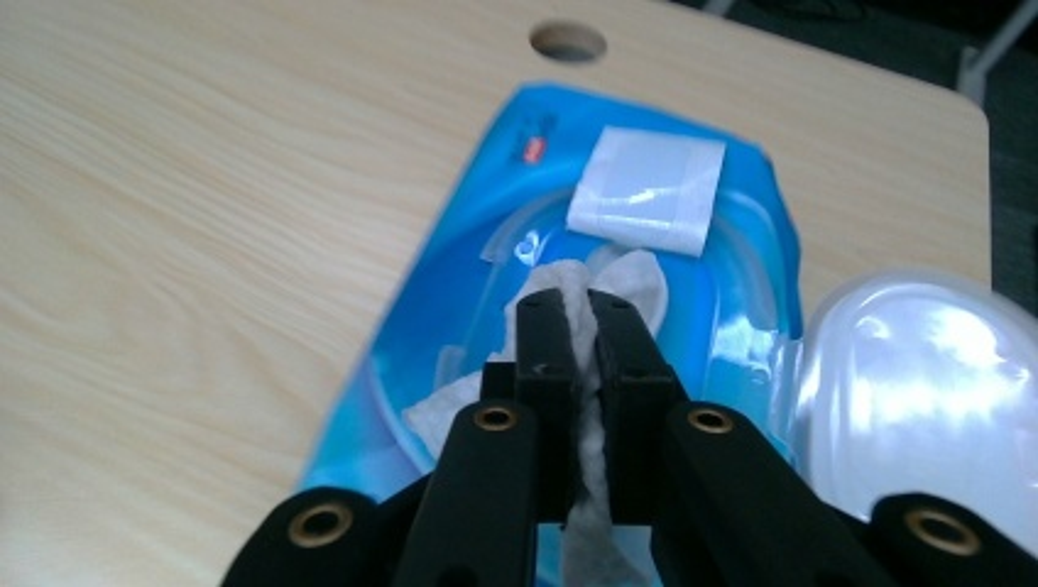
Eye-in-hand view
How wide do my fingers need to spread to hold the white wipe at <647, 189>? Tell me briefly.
About 3.8 cm.

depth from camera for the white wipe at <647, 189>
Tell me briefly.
Approximately 15.6 cm.

